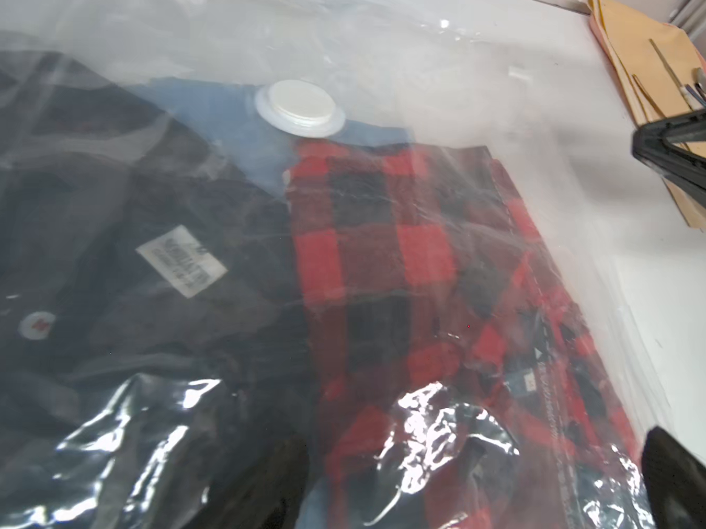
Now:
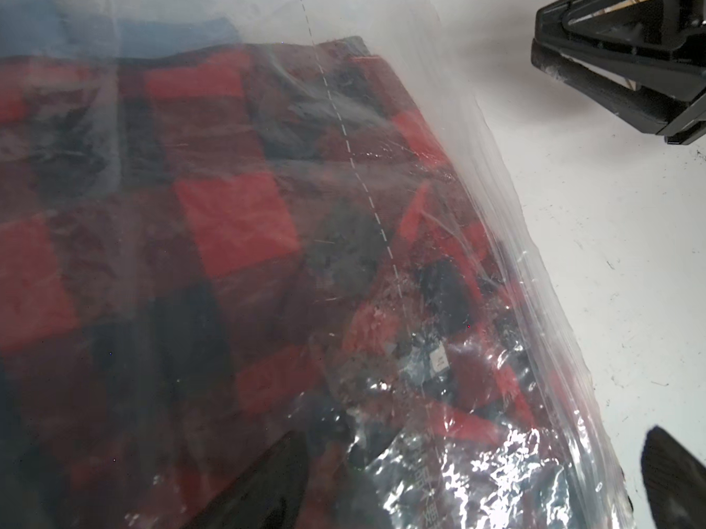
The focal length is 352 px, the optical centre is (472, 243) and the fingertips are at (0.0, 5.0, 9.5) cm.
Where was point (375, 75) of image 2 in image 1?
[496, 173]
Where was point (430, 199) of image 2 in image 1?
[531, 261]
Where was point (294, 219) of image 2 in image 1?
[451, 258]
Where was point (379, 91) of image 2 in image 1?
[499, 183]
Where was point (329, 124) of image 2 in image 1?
[470, 201]
